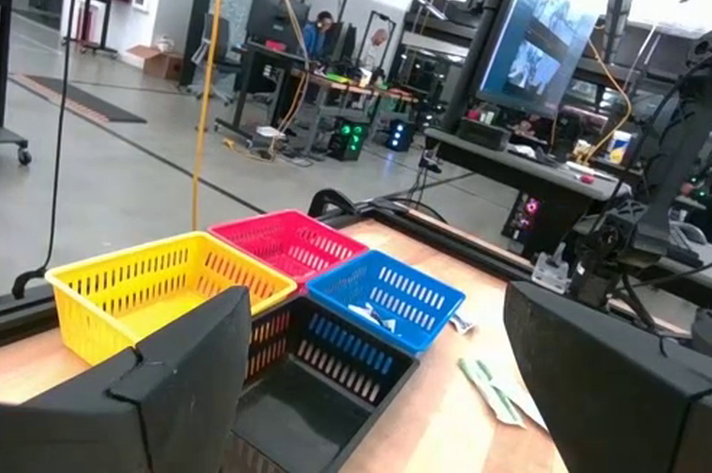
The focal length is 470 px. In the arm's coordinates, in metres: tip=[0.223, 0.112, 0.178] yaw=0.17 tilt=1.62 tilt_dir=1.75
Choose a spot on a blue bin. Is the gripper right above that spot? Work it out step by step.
Blue bin: at (384, 300)
Where the gripper would land: below the image
Error right in the image ≈ 0.099 m
Error up in the image ≈ 0.364 m
Image right, in the arm's axes = (cos(yaw), sin(yaw)) = (cos(0.17), sin(0.17)) = (0.986, 0.169)
Image up, in the arm's axes = (-sin(yaw), cos(yaw)) = (-0.169, 0.986)
Move = error right × image right + error up × image up = 0.099 × (0.986, 0.169) + 0.364 × (-0.169, 0.986) = (0.036, 0.376) m
New position = tip + move = (0.223, 0.112) + (0.036, 0.376) = (0.259, 0.488) m
Length of the move = √(0.036² + 0.376²) = 0.378 m
Lined up (within 0.02 m)? 0.378 ≥ 0.02, so no
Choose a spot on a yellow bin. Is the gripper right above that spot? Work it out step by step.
Yellow bin: at (142, 293)
Where the gripper would land: below the image
Error right in the image ≈ -0.121 m
Error up in the image ≈ 0.241 m
Image right, in the arm's axes = (cos(yaw), sin(yaw)) = (cos(0.17), sin(0.17)) = (0.986, 0.169)
Image up, in the arm's axes = (-sin(yaw), cos(yaw)) = (-0.169, 0.986)
Move = error right × image right + error up × image up = -0.121 × (0.986, 0.169) + 0.241 × (-0.169, 0.986) = (-0.160, 0.217) m
New position = tip + move = (0.223, 0.112) + (-0.160, 0.217) = (0.063, 0.329) m
Length of the move = √((-0.160)² + 0.217²) = 0.270 m
Lined up (within 0.02 m)? 0.270 ≥ 0.02, so no
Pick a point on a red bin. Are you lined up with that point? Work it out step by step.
Red bin: at (286, 247)
Where the gripper would land: below the image
Error right in the image ≈ -0.020 m
Error up in the image ≈ 0.418 m
Image right, in the arm's axes = (cos(yaw), sin(yaw)) = (cos(0.17), sin(0.17)) = (0.986, 0.169)
Image up, in the arm's axes = (-sin(yaw), cos(yaw)) = (-0.169, 0.986)
Move = error right × image right + error up × image up = -0.020 × (0.986, 0.169) + 0.418 × (-0.169, 0.986) = (-0.090, 0.409) m
New position = tip + move = (0.223, 0.112) + (-0.090, 0.409) = (0.133, 0.521) m
Length of the move = √((-0.090)² + 0.409²) = 0.419 m
Lined up (within 0.02 m)? 0.419 ≥ 0.02, so no
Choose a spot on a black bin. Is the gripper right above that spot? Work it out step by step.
Black bin: at (315, 401)
Where the gripper would land: below the image
Error right in the image ≈ 0.032 m
Error up in the image ≈ 0.198 m
Image right, in the arm's axes = (cos(yaw), sin(yaw)) = (cos(0.17), sin(0.17)) = (0.986, 0.169)
Image up, in the arm's axes = (-sin(yaw), cos(yaw)) = (-0.169, 0.986)
Move = error right × image right + error up × image up = 0.032 × (0.986, 0.169) + 0.198 × (-0.169, 0.986) = (-0.002, 0.201) m
New position = tip + move = (0.223, 0.112) + (-0.002, 0.201) = (0.221, 0.313) m
Length of the move = √((-0.002)² + 0.201²) = 0.201 m
Lined up (within 0.02 m)? 0.201 ≥ 0.02, so no
